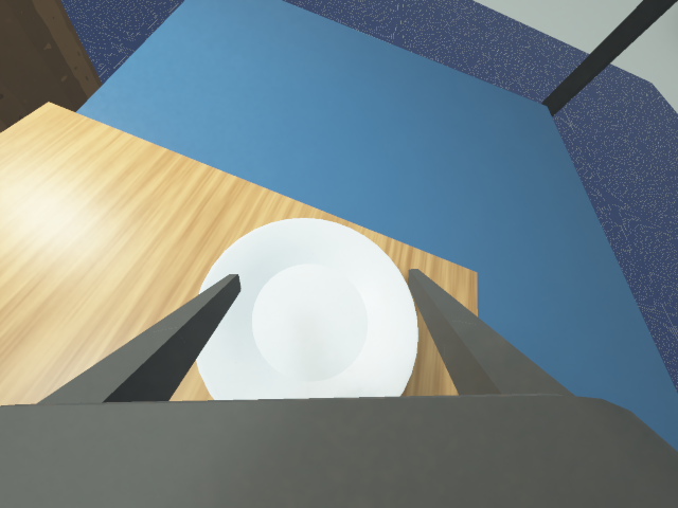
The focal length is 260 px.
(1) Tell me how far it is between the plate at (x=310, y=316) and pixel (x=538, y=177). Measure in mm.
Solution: about 402 millimeters
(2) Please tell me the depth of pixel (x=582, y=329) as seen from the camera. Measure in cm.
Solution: about 27.8 centimeters
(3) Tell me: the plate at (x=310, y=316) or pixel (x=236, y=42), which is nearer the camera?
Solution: the plate at (x=310, y=316)
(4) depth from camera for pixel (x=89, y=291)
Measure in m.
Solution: about 0.174 meters
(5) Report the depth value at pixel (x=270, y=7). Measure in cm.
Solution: about 40.1 centimeters
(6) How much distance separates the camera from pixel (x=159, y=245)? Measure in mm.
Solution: about 200 millimeters
